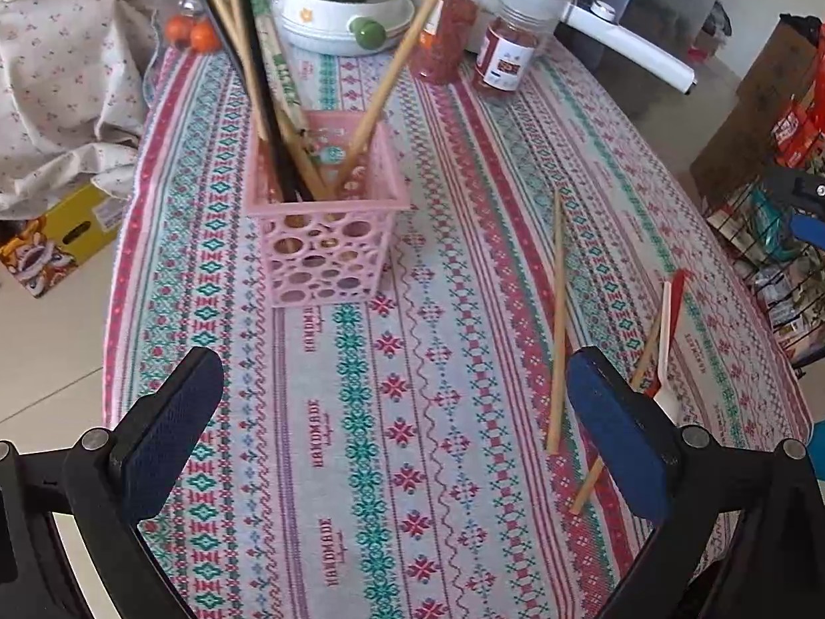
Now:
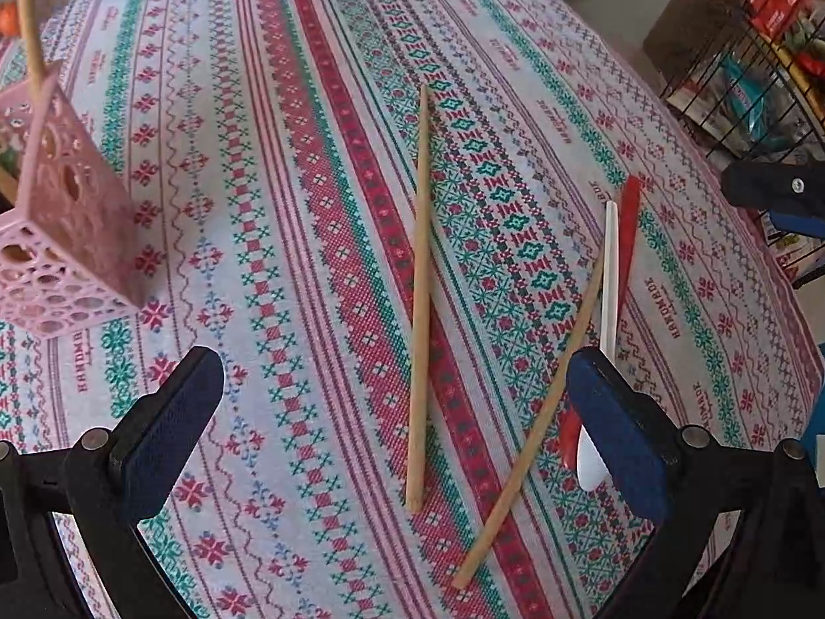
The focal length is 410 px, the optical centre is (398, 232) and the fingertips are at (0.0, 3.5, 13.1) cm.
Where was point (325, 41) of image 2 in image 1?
[489, 142]
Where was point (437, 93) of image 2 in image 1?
[563, 196]
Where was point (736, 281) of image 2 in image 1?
[745, 346]
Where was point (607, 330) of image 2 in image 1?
[662, 361]
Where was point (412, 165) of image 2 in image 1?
[551, 241]
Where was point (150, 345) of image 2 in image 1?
[378, 325]
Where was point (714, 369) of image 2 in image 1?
[727, 399]
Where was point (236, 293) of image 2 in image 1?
[445, 300]
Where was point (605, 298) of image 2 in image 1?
[661, 342]
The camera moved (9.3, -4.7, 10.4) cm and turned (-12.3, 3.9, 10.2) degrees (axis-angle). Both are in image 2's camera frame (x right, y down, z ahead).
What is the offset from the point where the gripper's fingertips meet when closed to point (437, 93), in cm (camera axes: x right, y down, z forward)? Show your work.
Same point in image 1: (563, 196)
Lens distortion: too large to triangulate
Depth by eye ≈ 26.2 cm
Right of the camera ≈ 2.6 cm
Down from the camera ≈ -9.3 cm
Offset = (right, down, depth) − fingertips = (2.6, -9.3, 26.2) − (0.0, 3.5, 13.1) = (2.6, -12.8, 13.1) cm
Is that point where the fingertips would close? no
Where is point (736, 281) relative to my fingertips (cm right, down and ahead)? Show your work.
Same point in image 1: (745, 346)
Lens distortion: too large to triangulate
Depth by eye ≈ 21.7 cm
Right of the camera ≈ 24.1 cm
Down from the camera ≈ 3.5 cm
Offset = (right, down, depth) − fingertips = (24.1, 3.5, 21.7) − (0.0, 3.5, 13.1) = (24.1, 0.0, 8.6) cm
Is that point where the fingertips would close? no
